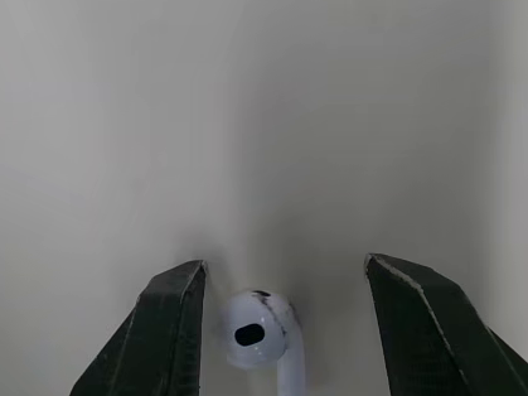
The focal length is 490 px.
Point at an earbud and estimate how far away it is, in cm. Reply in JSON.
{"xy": [262, 329], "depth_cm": 10.1}
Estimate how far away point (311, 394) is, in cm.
10.8
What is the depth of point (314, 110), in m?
0.092
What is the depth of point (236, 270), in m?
0.102
